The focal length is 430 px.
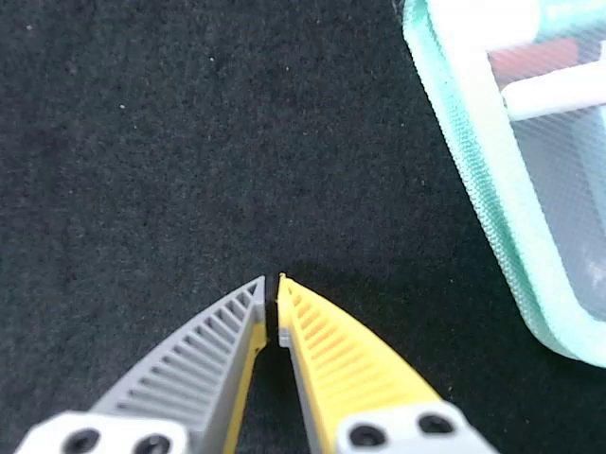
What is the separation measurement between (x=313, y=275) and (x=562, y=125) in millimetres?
93

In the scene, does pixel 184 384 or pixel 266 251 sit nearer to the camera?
pixel 184 384

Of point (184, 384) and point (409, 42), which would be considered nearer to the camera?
point (184, 384)

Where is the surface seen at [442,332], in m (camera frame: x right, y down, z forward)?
(0.046, 0.034, 0.134)

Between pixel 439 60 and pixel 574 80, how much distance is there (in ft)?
0.148

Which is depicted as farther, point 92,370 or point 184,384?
point 92,370

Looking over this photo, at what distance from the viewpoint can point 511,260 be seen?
0.132 metres

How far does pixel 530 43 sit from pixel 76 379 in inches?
7.00

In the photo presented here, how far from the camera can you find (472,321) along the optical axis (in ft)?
0.441

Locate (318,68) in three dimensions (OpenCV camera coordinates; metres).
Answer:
(0.008, -0.050, 0.140)

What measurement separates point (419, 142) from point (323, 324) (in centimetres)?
7.0

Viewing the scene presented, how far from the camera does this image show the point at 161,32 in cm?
14.1

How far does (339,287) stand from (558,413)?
3.05 inches

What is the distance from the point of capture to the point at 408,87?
14.0cm

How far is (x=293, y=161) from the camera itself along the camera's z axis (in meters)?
0.138

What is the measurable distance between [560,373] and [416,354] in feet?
0.147

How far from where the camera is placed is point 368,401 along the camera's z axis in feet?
0.267

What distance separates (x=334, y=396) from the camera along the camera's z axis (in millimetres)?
83

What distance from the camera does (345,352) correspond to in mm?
95

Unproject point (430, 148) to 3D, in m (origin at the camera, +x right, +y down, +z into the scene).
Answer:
(0.044, -0.023, 0.139)

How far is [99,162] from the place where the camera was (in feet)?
0.450
